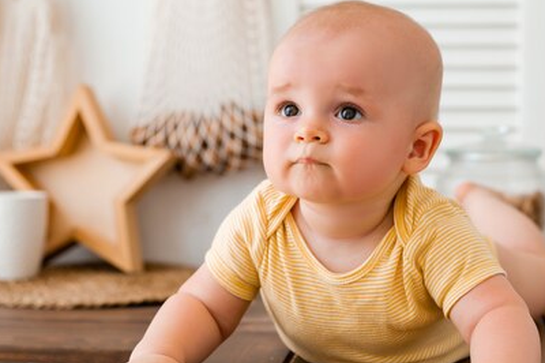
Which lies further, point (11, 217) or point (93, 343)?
point (11, 217)

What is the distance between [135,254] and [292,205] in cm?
76

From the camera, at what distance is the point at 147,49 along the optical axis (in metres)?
1.83

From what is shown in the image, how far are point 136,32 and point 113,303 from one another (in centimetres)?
60

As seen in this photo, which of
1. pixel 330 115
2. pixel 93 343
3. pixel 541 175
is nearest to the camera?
pixel 330 115

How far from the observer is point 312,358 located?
1134mm

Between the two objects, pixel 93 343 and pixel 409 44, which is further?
pixel 93 343

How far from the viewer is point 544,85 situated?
1788 mm

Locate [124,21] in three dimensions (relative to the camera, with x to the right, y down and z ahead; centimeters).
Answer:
(-28, -30, 190)

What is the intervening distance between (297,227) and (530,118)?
0.86m

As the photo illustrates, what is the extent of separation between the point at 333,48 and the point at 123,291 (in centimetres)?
77

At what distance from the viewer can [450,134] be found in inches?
71.5

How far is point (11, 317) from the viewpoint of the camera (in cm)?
147

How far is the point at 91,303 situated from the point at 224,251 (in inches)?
19.3

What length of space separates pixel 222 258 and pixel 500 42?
2.94 ft

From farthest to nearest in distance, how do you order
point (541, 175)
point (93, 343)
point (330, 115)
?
1. point (541, 175)
2. point (93, 343)
3. point (330, 115)

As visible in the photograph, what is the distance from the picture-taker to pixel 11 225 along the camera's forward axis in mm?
1697

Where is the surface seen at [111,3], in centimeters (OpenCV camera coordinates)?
(-31, -34, 190)

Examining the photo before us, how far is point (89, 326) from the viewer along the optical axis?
139cm

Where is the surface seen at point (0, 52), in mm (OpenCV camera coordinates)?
(-515, -244, 1901)

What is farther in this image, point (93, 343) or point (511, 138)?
point (511, 138)

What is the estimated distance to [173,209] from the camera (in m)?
1.91

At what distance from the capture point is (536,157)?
1660 mm
